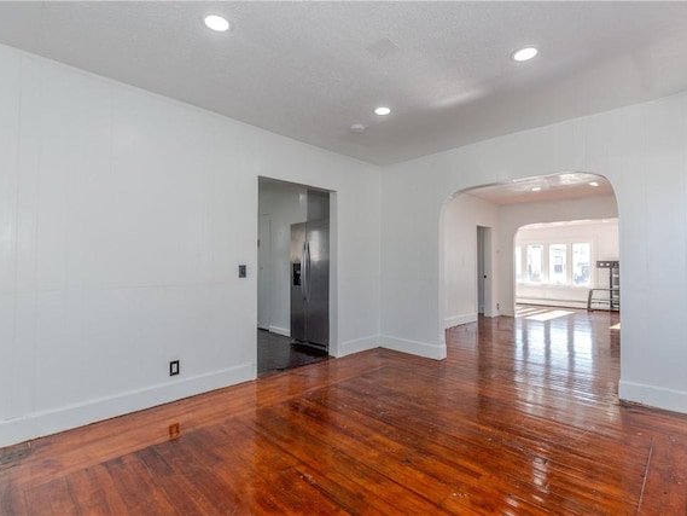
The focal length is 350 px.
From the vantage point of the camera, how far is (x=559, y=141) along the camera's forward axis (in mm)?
3827

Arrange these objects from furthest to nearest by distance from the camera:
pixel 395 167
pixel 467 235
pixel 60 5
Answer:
1. pixel 467 235
2. pixel 395 167
3. pixel 60 5

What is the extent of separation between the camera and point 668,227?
10.6 ft

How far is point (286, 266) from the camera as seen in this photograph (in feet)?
20.5

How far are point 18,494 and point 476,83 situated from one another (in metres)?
4.21

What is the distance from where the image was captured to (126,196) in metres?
3.06

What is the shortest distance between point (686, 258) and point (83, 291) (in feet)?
16.9

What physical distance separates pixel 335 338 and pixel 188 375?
2072 millimetres

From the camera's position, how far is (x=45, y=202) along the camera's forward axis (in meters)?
2.67

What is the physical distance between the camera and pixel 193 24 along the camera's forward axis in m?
2.25

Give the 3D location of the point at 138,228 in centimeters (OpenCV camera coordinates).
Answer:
(-182, -26, 312)

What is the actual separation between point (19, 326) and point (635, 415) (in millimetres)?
4974

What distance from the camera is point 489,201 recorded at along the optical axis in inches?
337

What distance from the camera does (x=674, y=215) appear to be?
3211 millimetres

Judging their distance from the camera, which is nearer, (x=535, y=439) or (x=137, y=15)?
(x=137, y=15)

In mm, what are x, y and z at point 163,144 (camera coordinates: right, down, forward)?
(-1680, -1060, 3286)

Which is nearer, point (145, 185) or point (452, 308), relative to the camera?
point (145, 185)

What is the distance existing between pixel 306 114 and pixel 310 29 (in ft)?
4.37

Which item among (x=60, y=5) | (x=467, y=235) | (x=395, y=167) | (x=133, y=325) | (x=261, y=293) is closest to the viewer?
(x=60, y=5)

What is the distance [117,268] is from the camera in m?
3.00

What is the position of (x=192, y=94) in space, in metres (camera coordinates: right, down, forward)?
(-1.38, -1.50, 3.23)

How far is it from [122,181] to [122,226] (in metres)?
0.39
